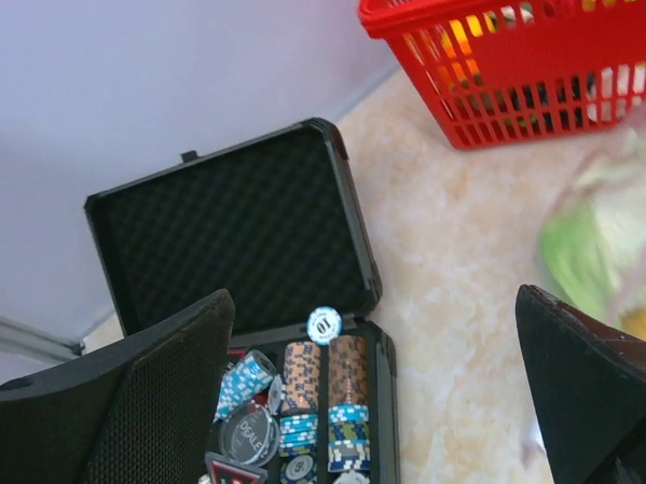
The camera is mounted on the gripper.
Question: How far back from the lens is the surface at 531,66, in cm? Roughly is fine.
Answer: Roughly 44 cm from the viewpoint.

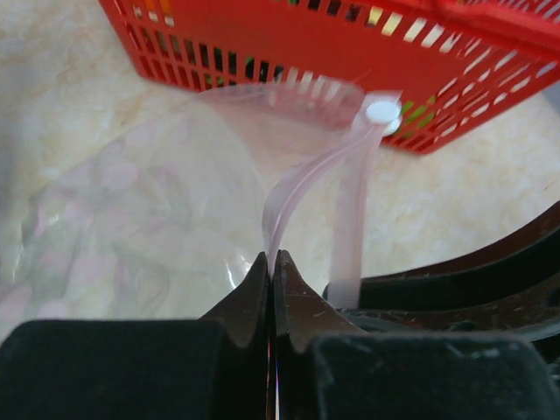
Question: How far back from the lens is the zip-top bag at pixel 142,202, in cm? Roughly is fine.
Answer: Roughly 41 cm from the viewpoint.

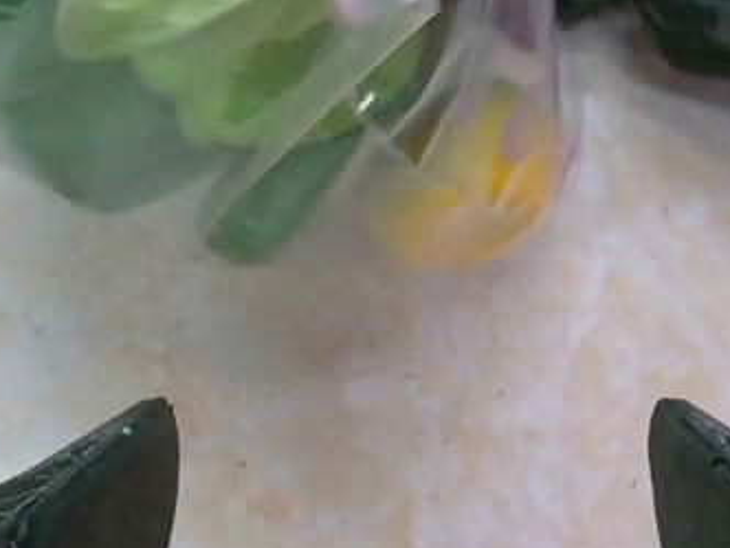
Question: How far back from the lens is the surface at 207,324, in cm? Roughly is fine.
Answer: Roughly 35 cm from the viewpoint.

